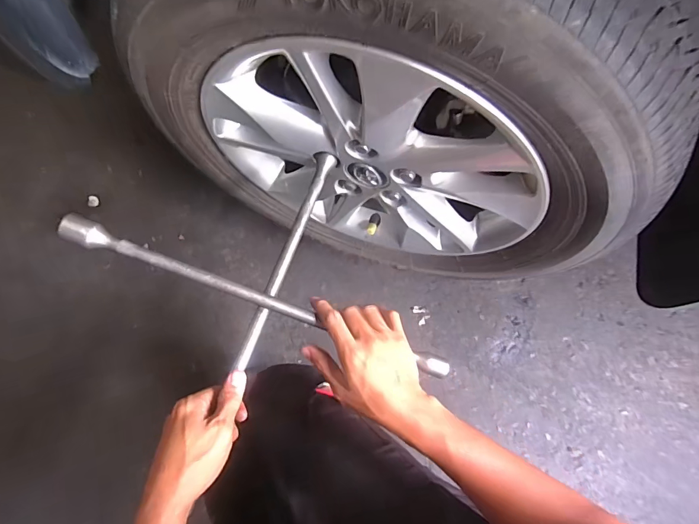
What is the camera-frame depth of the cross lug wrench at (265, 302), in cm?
47.0
